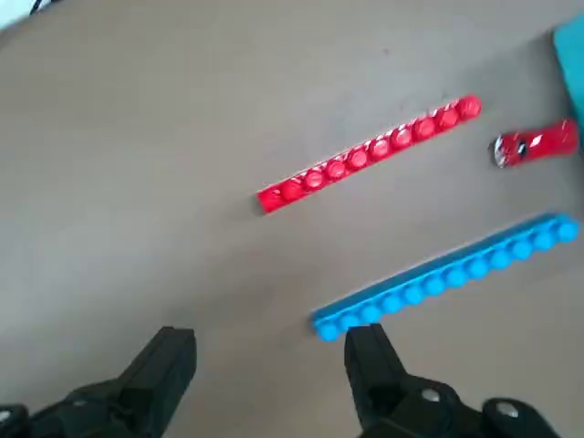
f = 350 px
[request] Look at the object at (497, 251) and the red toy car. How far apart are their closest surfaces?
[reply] 7.6 centimetres.
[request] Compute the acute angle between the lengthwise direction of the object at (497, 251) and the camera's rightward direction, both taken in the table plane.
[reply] 24 degrees.
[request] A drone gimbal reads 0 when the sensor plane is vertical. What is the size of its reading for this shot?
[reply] 82 degrees.
